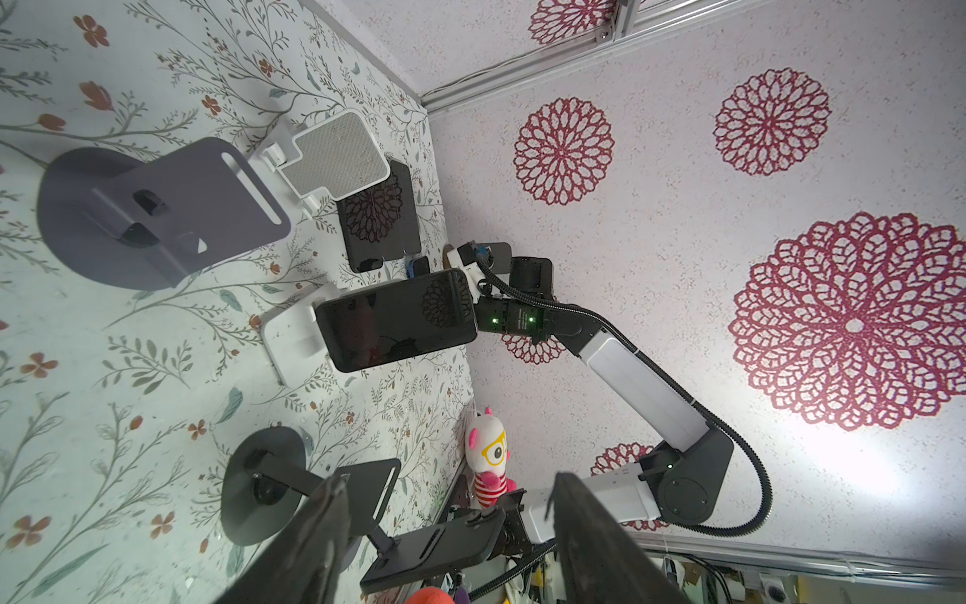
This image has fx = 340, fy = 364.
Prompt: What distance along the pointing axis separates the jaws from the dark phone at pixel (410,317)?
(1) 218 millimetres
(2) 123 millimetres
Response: 1

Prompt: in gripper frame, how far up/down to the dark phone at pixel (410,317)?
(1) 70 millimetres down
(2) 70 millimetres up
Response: 1

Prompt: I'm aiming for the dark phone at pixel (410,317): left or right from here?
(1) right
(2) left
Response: 2

